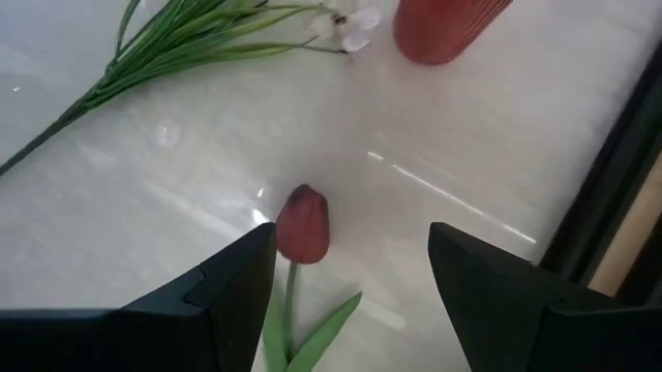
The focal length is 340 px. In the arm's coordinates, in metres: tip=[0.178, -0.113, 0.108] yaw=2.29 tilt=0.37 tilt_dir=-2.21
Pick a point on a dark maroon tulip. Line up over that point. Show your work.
Dark maroon tulip: at (302, 224)
Spot straight below the gripper: (360, 211)
Gap right in the image ≈ -0.033 m
Gap up in the image ≈ -0.006 m
Image right, in the arm's axes = (cos(yaw), sin(yaw)) = (cos(2.29), sin(2.29)) = (-0.659, 0.752)
Image up, in the arm's axes = (-sin(yaw), cos(yaw)) = (-0.752, -0.659)
Move = gap right * image right + gap up * image up = -0.033 * (-0.659, 0.752) + (-0.006) * (-0.752, -0.659) = (0.026, -0.021) m
Target = tip + move = (0.178, -0.113) + (0.026, -0.021) = (0.204, -0.134) m
Distance to move = sqrt(0.026^2 + (-0.021)^2) = 0.033 m
Lined up already (within 0.02 m)? 0.033 >= 0.02, so no
